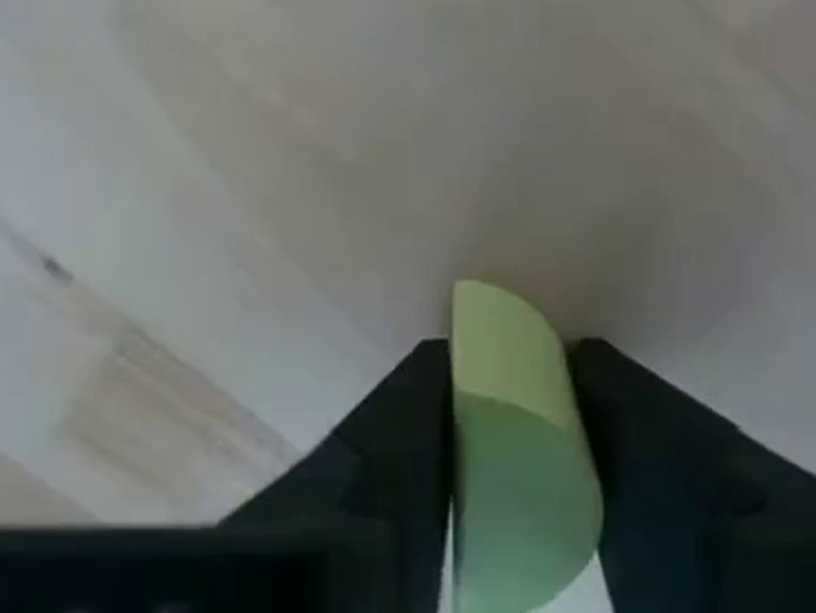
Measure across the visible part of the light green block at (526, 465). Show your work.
Real size ≈ 4.0 cm
Opposite edges: (525, 300), (528, 611)
Size in the image = sqrt((528 - 525)^2 + (611 - 300)^2) = 311 px
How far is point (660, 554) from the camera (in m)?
0.074
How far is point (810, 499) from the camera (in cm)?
6.1
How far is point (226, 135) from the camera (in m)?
0.100
